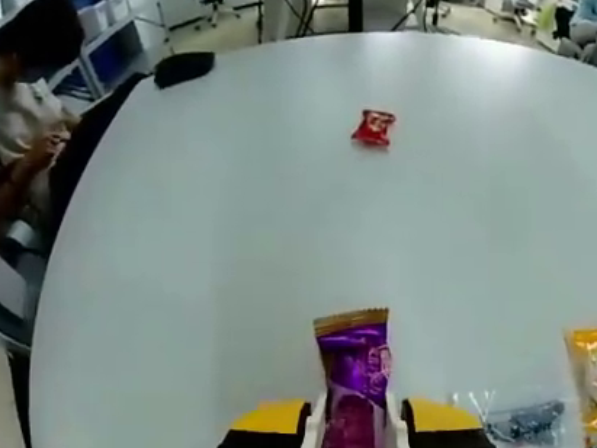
> In the actual world, the surface at [346, 73] is how far from the surface at [191, 431]?
[1] 36.7 cm
[2] 73.8 cm
1
> Depth estimate for the surface at [336, 250], please.
[1] 19.2 cm
[2] 9.3 cm
1
> Next: the surface at [205, 156] or the surface at [307, 413], which is closer to the camera?
[1] the surface at [205, 156]
[2] the surface at [307, 413]
2
> Could you estimate how far the surface at [346, 73] is from the camera?
[1] 22.1 cm
[2] 49.2 cm
[3] 32.9 cm
[4] 73.4 cm
3
> I'm wondering how far the surface at [336, 250] is from the surface at [307, 413].
[1] 11.5 cm
[2] 21.1 cm
1
> From this vantage point, how far off is the surface at [140, 259]?
[1] 40.4 cm
[2] 21.5 cm
2
> Find which of the surface at [191, 431] and the surface at [456, 170] lies farther from the camera.
[1] the surface at [191, 431]
[2] the surface at [456, 170]
2
